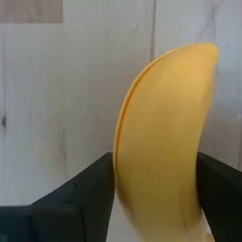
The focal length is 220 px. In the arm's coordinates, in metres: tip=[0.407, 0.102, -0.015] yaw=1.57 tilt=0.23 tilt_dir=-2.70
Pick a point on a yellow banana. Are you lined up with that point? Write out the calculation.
Yellow banana: pixel (163, 121)
Going straight down, the gripper lands at: (155, 159)
Offset right in the image ~ 0.003 m
Offset up in the image ~ 0.022 m
Image right, in the arm's axes = (cos(yaw), sin(yaw)) = (cos(1.57), sin(1.57)) = (0.001, 1.000)
Image up, in the arm's axes = (-sin(yaw), cos(yaw)) = (-1.000, 0.001)
Move = offset right * image right + offset up * image up = 0.003 * (0.001, 1.000) + 0.022 * (-1.000, 0.001) = (-0.022, 0.003) m
Target = tip + move = (0.407, 0.102) + (-0.022, 0.003) = (0.385, 0.105) m
Distance to move = sqrt((-0.022)**2 + 0.003**2) = 0.022 m
Lined up (within 0.02 m)? 0.022 >= 0.02, so no
